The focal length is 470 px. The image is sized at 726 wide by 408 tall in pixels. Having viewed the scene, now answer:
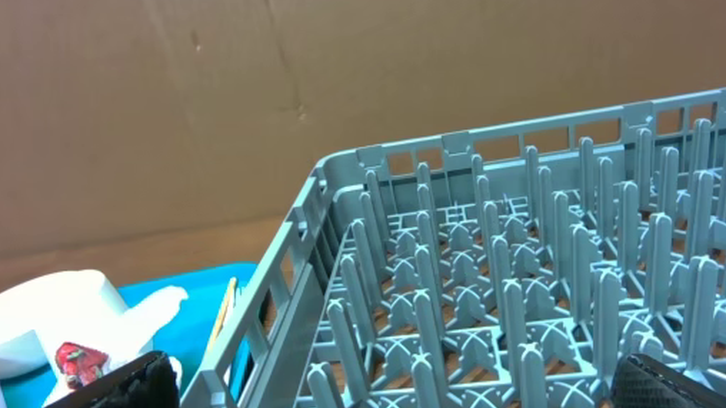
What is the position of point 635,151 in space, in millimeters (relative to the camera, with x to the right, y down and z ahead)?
(281, -54, 458)

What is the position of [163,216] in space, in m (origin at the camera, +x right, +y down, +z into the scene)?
(-0.284, 0.018, 0.684)

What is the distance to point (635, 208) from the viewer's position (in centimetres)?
33.7

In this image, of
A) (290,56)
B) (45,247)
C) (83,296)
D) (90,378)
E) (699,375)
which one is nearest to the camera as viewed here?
(699,375)

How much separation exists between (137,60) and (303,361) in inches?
17.81

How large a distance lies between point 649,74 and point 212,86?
54.1cm

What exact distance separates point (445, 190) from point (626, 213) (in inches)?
7.93

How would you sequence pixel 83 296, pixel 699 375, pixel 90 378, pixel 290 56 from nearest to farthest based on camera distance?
pixel 699 375 → pixel 90 378 → pixel 83 296 → pixel 290 56

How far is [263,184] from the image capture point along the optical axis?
2.123 ft

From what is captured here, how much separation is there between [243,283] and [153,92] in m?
0.296

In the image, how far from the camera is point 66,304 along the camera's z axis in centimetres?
49.2

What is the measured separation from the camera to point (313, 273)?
402 millimetres

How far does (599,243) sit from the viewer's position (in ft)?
1.315

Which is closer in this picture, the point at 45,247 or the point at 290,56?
the point at 290,56

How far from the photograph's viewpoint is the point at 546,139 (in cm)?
50.4

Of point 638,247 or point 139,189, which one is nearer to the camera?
point 638,247

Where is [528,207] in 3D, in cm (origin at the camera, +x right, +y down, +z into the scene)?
(17.3, 0.4, 47.5)

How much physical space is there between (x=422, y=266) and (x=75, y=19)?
20.74 inches

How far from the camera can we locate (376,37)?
554 millimetres

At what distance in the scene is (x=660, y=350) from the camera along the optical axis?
0.275 m

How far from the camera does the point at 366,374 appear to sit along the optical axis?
12.11 inches

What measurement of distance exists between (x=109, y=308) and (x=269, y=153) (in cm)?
26.2

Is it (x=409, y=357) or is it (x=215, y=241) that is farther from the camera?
(x=215, y=241)
